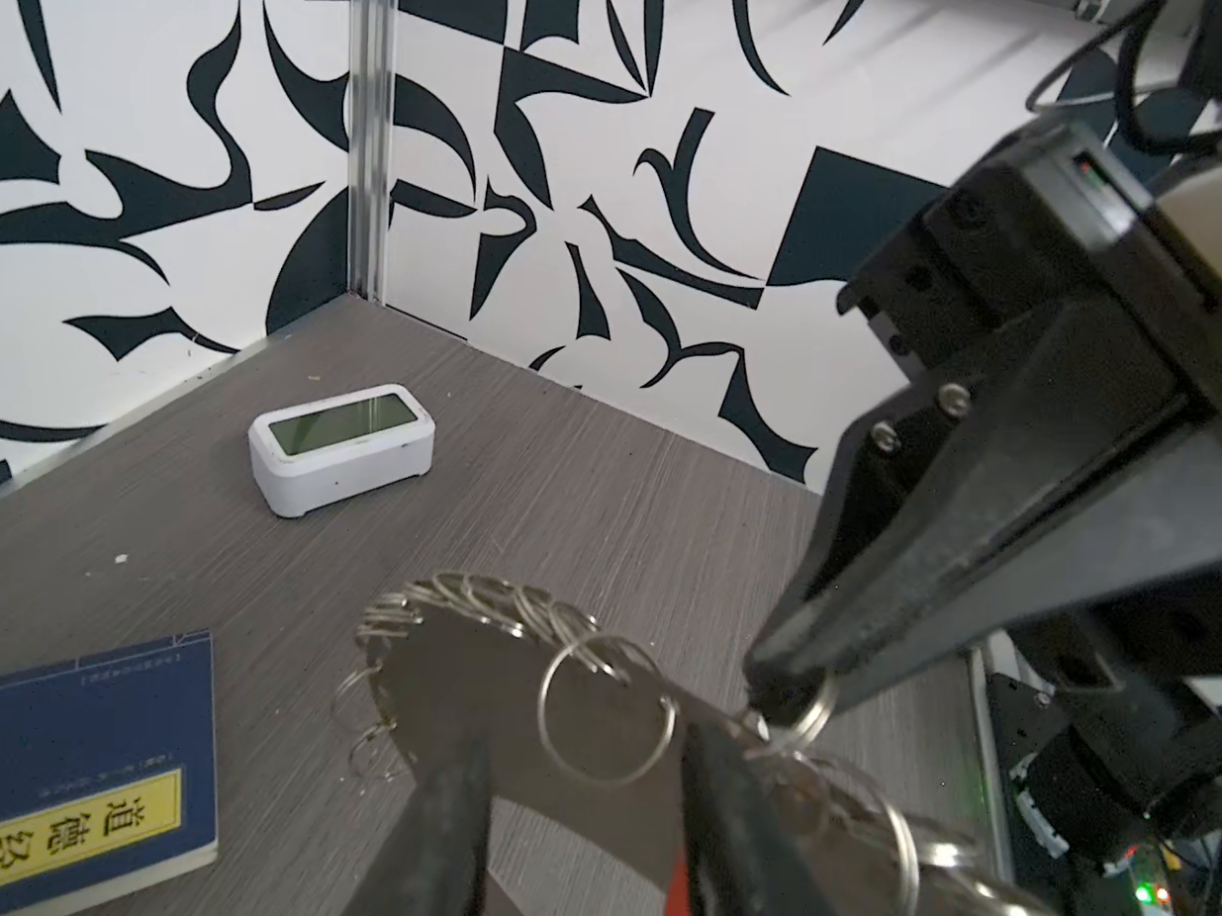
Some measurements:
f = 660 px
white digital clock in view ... true
